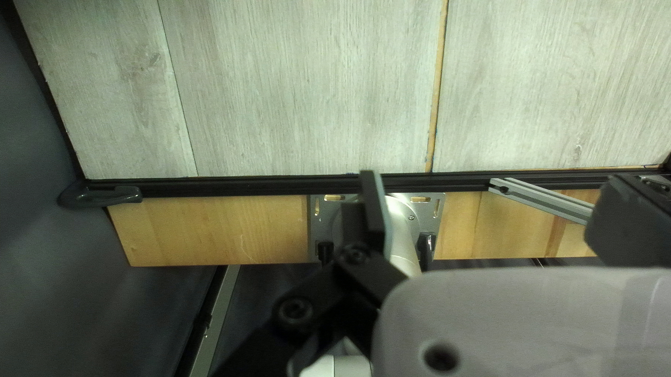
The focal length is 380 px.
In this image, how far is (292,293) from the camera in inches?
3.93

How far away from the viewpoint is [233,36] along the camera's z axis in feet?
1.39

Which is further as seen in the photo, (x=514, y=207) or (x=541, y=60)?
(x=514, y=207)

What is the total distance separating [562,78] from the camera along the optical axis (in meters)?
0.44

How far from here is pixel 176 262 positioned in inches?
23.12

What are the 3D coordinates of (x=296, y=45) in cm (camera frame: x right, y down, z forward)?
(-4.1, -16.2, 42.7)

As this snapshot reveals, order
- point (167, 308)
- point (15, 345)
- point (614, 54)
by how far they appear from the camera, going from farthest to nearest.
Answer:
point (167, 308) > point (614, 54) > point (15, 345)

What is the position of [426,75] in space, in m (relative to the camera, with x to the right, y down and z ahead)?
(0.109, -0.132, 0.440)

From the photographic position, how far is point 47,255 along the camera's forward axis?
45.2 centimetres

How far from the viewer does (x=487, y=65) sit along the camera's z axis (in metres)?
0.43

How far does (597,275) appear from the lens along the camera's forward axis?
0.08 meters

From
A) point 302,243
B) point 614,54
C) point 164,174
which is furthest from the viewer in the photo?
point 302,243

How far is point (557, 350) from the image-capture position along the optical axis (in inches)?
2.55

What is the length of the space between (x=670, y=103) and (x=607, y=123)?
7.1 centimetres

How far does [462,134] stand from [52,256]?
527mm

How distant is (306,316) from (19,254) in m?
0.47

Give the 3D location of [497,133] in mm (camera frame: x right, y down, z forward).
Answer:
(208, -70, 474)

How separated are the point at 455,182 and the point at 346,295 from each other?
0.43 m

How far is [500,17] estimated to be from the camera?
1.341 ft

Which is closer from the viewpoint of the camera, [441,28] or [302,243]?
[441,28]

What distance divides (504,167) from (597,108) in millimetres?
124

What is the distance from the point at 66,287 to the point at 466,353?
1.791ft

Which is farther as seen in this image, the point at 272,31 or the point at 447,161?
the point at 447,161
